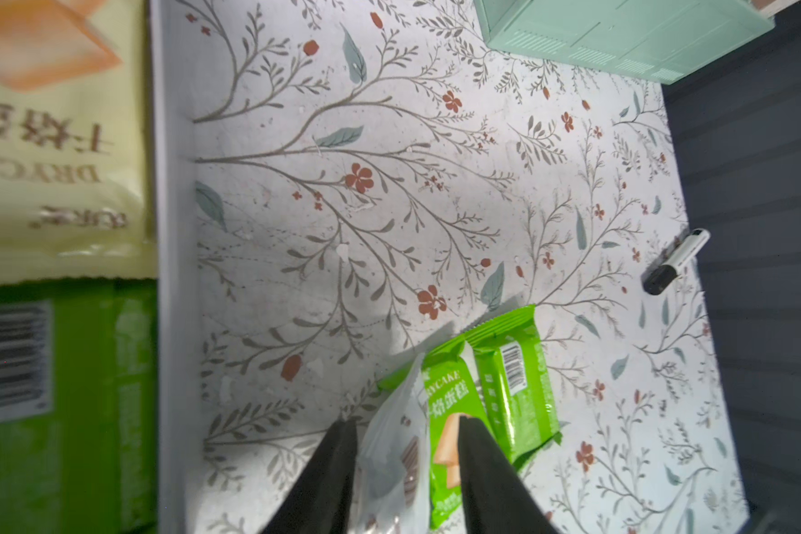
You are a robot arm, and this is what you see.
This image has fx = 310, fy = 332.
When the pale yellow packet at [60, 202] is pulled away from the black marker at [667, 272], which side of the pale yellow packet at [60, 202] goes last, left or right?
right
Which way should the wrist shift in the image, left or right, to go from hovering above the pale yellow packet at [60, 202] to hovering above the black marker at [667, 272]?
right
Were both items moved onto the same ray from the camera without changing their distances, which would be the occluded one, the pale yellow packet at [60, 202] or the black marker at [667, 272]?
the black marker
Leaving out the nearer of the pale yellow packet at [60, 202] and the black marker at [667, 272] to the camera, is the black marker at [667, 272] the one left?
yes
